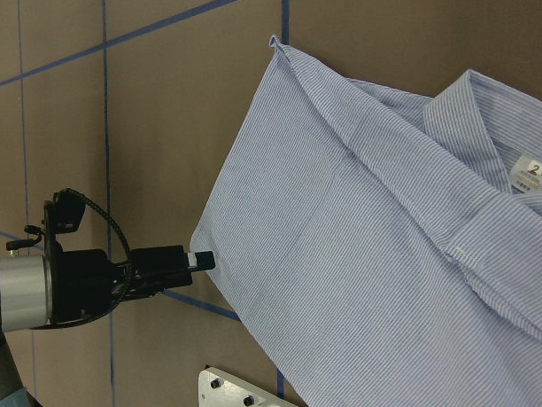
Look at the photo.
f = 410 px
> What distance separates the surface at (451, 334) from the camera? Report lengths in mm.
About 337 millimetres
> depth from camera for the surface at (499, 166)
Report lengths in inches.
About 12.5 inches
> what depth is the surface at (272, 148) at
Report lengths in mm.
About 451 millimetres
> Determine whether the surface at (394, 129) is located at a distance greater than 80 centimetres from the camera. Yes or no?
No
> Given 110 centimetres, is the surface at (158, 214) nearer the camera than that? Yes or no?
Yes
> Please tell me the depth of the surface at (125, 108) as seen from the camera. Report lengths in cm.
About 66.7 centimetres
